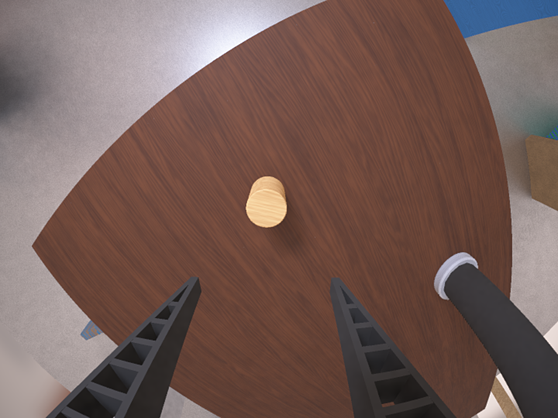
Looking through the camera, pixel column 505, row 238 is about 34.9 centimeters away.
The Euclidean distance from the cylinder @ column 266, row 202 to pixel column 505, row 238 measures 46.5 centimeters.
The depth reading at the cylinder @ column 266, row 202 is 25.4 centimeters.
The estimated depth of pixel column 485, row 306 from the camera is 24.9 centimeters.
